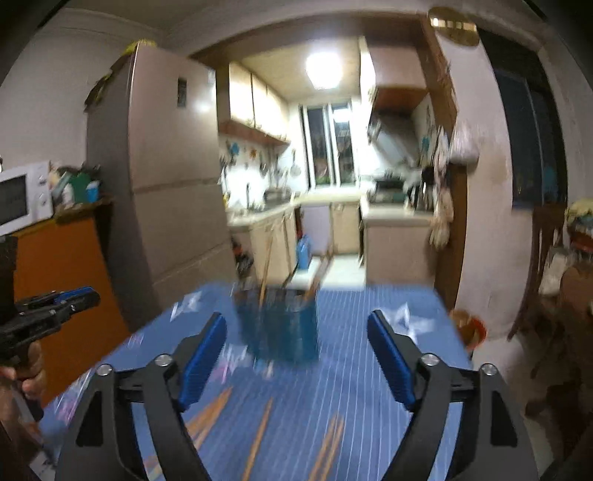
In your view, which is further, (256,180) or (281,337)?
(256,180)

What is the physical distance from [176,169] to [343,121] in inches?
115.79

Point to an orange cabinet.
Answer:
(63, 281)

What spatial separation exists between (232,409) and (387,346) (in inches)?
12.74

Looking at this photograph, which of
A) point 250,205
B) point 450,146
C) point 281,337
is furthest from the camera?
point 250,205

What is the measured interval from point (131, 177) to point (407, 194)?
1.612m

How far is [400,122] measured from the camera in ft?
5.427

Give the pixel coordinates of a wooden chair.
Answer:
(535, 266)

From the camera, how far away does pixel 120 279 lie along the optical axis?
2.872 ft

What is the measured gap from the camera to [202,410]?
0.281 m

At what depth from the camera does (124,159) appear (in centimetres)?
64.0

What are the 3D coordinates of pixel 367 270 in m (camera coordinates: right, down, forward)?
(0.490, 0.125, 1.506)

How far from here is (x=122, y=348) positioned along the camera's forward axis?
42.1 cm

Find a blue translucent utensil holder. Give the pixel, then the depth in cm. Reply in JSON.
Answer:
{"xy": [282, 329], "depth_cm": 35.4}

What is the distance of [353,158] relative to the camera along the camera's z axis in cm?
313.8

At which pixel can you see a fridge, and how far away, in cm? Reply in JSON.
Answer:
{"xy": [167, 185], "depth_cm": 81.4}

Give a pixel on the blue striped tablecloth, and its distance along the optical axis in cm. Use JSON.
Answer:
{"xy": [355, 377], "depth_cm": 33.7}

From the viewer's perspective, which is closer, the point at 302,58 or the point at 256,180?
the point at 302,58

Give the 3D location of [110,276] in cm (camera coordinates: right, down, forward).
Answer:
(-99.4, 13.2, 92.2)

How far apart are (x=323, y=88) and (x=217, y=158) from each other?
2.324 metres

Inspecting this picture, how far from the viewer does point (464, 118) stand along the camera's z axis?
0.796 m

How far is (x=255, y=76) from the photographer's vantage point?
6.288ft
